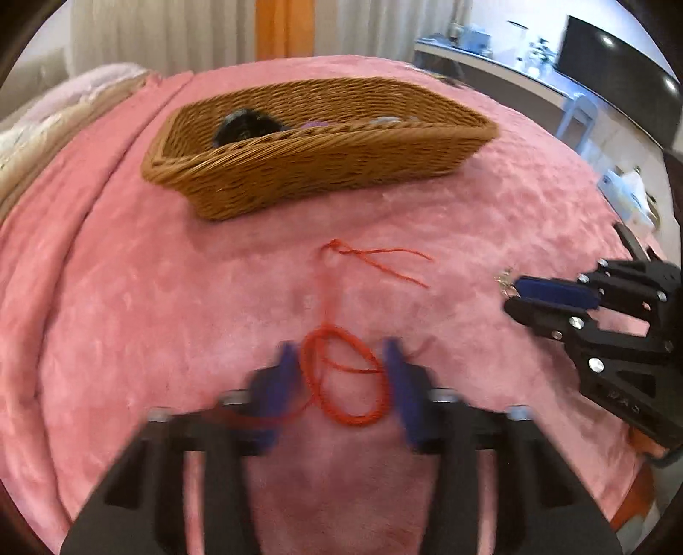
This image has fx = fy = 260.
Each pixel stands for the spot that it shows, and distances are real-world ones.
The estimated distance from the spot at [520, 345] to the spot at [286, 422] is 5.0 inches.
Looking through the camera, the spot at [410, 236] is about 6.5 inches away.
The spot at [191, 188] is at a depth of 4.9 inches.
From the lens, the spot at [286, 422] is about 3.8 inches away.
